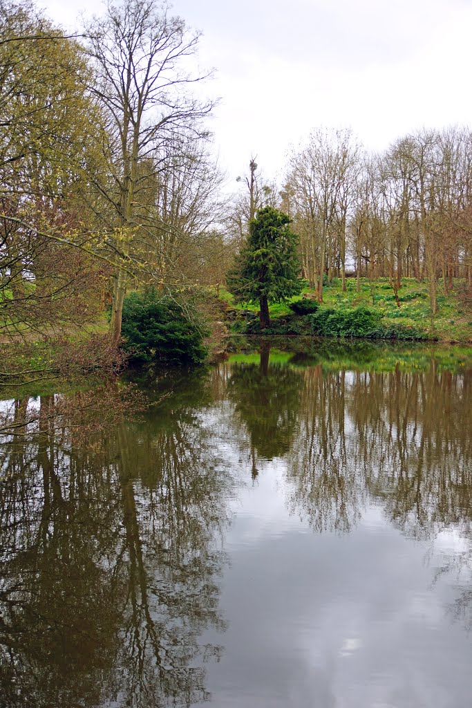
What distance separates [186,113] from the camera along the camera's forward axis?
19625 millimetres

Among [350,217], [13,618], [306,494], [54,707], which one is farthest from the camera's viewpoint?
[350,217]

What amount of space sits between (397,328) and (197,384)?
61.4 ft

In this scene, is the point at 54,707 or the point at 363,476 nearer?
the point at 54,707

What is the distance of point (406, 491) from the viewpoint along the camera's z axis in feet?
27.1

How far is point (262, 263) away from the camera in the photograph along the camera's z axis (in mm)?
34531

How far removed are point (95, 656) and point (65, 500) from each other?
345cm

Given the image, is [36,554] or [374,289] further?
[374,289]

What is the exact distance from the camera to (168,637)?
4.76 m

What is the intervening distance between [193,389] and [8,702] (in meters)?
13.5

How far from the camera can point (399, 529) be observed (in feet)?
22.9

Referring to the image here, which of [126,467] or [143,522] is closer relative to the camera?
[143,522]

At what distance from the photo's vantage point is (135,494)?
7.91 meters

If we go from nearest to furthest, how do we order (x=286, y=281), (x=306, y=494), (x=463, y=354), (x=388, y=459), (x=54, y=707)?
(x=54, y=707), (x=306, y=494), (x=388, y=459), (x=463, y=354), (x=286, y=281)

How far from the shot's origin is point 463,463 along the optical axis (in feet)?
30.9

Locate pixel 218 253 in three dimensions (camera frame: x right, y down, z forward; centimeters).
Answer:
(-92, -533, 2988)

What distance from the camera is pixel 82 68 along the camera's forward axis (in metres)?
12.0

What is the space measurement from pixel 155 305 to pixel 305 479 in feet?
42.2

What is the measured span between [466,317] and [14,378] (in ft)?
89.4

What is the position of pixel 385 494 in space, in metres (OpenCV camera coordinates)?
(2.16, 2.04, 8.16)

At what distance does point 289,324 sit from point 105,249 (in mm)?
31258

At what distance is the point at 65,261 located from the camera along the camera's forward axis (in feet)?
29.5

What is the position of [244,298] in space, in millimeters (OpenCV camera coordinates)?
(530, -3558, 36062)
